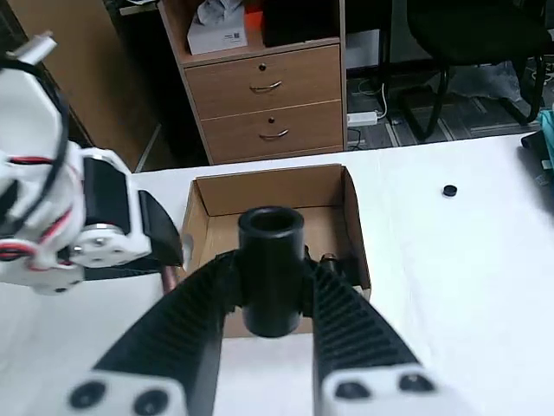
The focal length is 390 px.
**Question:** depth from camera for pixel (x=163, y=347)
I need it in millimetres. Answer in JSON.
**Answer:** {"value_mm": 90}

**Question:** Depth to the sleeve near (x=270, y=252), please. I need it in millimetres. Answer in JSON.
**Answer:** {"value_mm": 124}

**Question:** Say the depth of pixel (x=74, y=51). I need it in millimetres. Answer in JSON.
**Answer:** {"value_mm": 1346}

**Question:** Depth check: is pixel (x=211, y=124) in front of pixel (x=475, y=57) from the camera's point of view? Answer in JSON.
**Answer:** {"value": true}

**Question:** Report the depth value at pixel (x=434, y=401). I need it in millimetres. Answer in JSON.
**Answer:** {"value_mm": 74}

